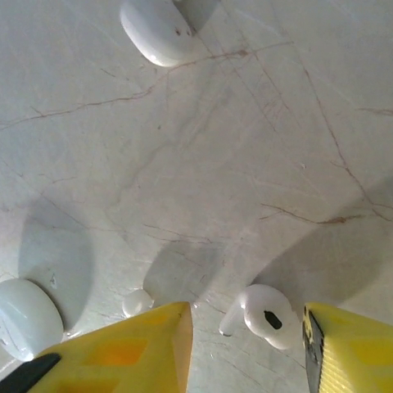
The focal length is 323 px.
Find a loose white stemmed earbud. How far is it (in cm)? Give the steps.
Location: (266, 314)
Edges: (258, 334), (270, 288)
Size in pixels = √((270 − 258)² + (334 − 288)²) = 48 px
Real size ≈ 1.6 cm
Distance from the camera = focal length × real size ÷ size in pixels = 323 × 1.6 ÷ 48 = 10.8 cm
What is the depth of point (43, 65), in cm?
12.4
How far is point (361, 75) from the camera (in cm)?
7.7
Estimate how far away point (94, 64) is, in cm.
11.3
